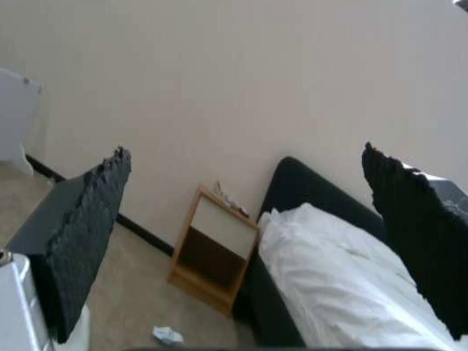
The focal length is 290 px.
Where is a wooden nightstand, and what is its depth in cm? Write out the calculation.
Location: (213, 251)
Edge pixels: (180, 237), (248, 263)
Apparent size = sqrt((248 - 180)**2 + (263 - 237)**2) = 73 px
Physical size ~ 40.6 cm
Distance from the camera = focal length * physical size / apparent size = 290 * 40.6 / 73 = 161.3 cm
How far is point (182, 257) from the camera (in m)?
1.708
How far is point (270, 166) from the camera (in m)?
1.996
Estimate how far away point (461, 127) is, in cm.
207.9
